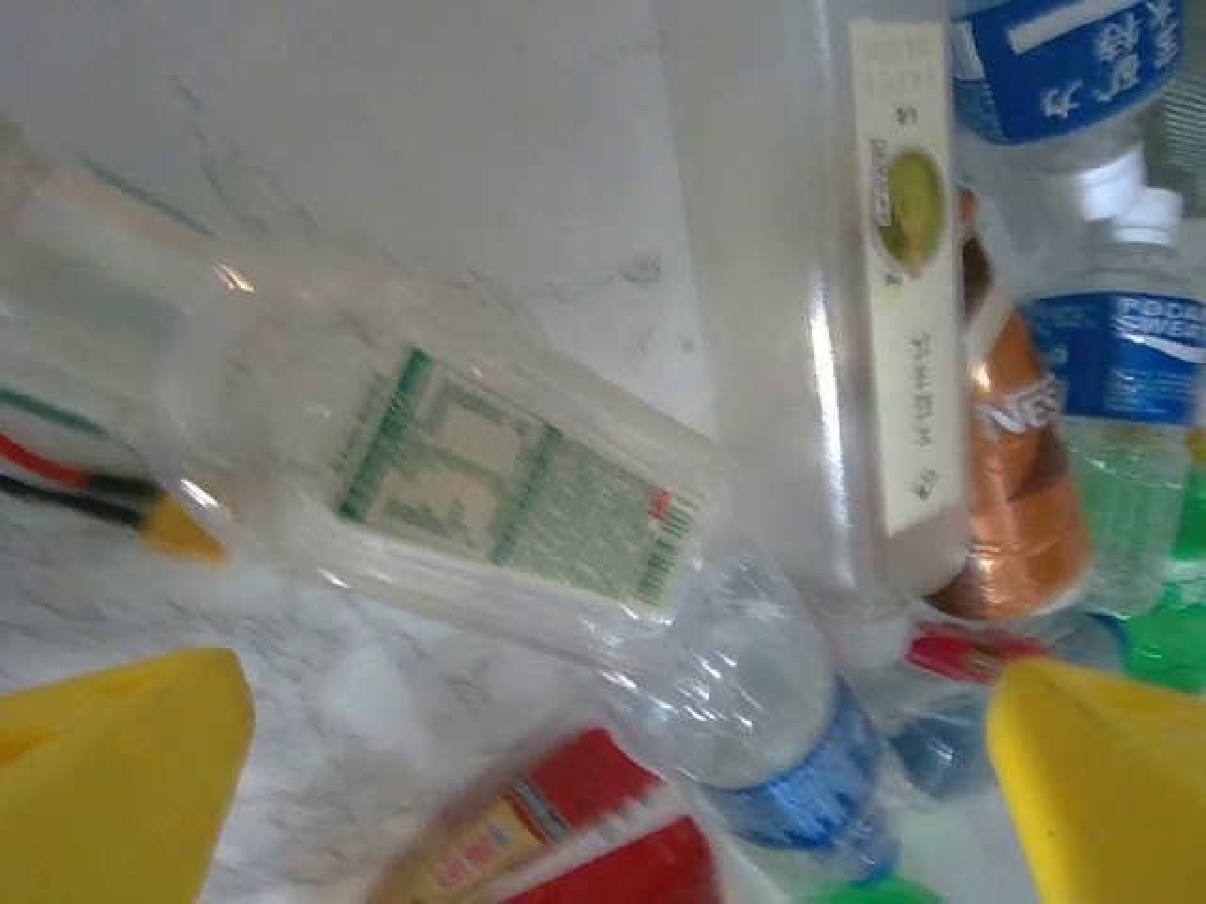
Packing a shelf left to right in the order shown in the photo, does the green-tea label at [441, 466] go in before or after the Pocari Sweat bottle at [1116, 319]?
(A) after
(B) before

(B)

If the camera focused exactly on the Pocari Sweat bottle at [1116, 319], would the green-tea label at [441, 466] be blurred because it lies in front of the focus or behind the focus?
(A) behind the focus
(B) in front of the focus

(B)

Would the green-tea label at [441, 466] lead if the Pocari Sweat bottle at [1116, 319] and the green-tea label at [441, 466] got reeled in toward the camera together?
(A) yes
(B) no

(A)

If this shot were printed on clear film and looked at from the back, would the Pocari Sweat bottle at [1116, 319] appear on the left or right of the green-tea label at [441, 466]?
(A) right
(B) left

(B)

